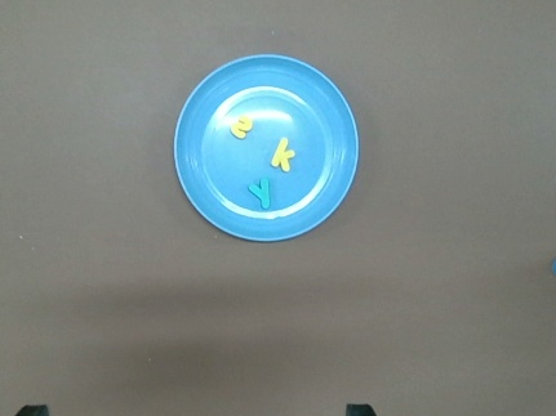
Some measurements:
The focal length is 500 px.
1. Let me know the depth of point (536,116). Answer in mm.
603 mm
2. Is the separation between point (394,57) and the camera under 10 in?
No
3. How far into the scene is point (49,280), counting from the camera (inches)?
21.3 in
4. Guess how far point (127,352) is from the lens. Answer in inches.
22.0 in
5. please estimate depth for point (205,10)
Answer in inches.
21.4 in
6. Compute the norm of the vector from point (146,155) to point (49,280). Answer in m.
0.180 m
